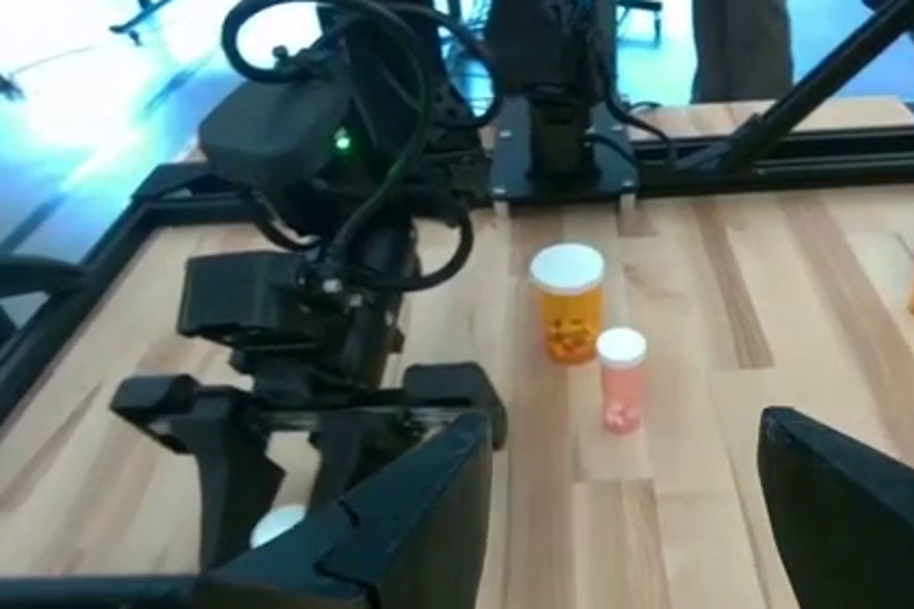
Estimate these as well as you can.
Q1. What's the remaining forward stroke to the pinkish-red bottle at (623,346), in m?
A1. Roughly 0.252 metres.

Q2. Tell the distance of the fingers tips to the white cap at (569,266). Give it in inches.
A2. Around 12.7 inches, I'd say.

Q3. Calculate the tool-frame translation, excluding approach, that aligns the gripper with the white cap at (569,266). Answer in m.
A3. The in-plane displacement from the gripper axis to the white cap at (569,266) amounts to 0.006 metres left and 0.060 metres down.

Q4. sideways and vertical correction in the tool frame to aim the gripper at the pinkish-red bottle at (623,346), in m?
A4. Move the gripper 0.023 metres right and 0.086 metres down.

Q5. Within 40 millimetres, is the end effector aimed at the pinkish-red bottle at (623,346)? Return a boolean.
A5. False

